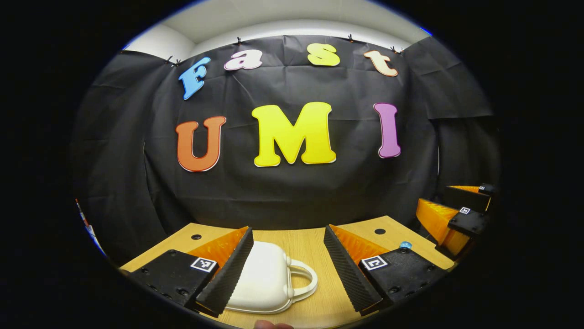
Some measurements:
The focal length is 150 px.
Can you tell how far pixel column 308, row 70 is from the camera, in cm? Answer: Roughly 54.2cm.
Estimate how far from the lens the wooden tabletop at column 301, row 244 is. In cm, please. Answer: Roughly 47.2cm.
Range to pixel column 399, row 150, in cm? Answer: Roughly 54.6cm.
Can you tell how far pixel column 398, row 110 is from the camera, in cm? Answer: Roughly 53.7cm.
Distance of pixel column 300, row 224 from the lens, in cm? Answer: Roughly 58.5cm.
